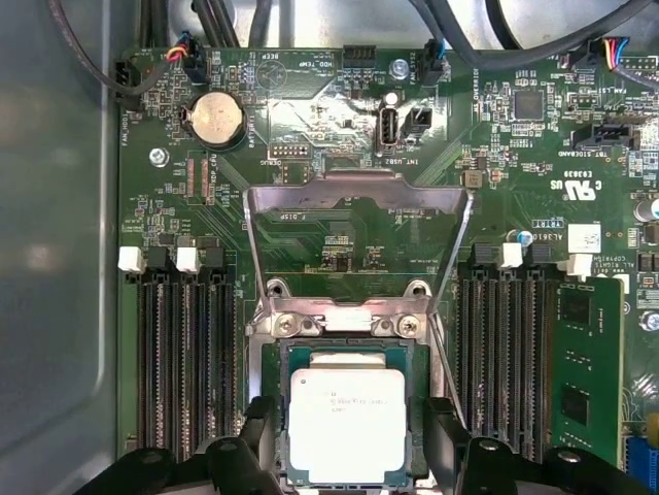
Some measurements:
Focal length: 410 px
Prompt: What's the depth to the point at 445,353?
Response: 158 millimetres.

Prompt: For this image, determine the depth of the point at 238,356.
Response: 158 millimetres.

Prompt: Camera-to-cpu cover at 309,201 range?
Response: 160 millimetres.

